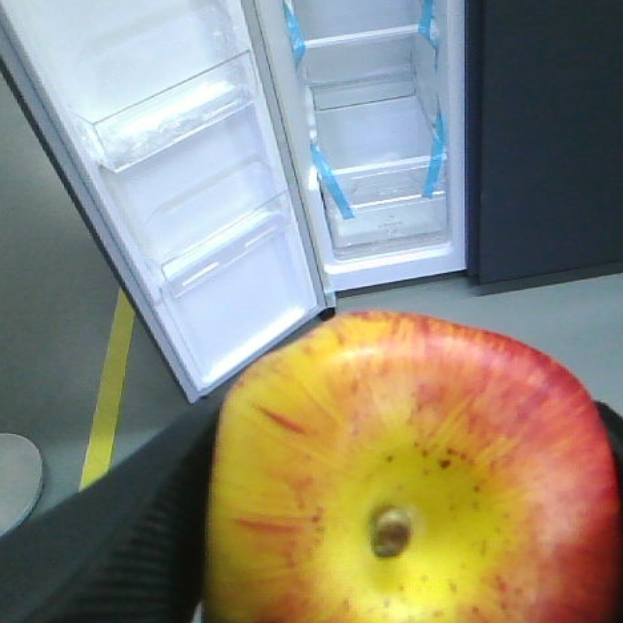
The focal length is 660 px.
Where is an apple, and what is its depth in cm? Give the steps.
Location: (414, 469)
Edge pixels: (214, 467), (613, 467)
Apparent size = 613 - 214 = 399 px
Actual size: about 5.7 cm
Distance = focal length * actual size / apparent size = 660 * 5.7 / 399 = 9.4 cm
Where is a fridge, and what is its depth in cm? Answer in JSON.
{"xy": [252, 143], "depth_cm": 116.3}
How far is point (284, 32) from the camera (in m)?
1.244
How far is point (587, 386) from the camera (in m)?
1.416
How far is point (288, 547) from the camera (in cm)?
8.8
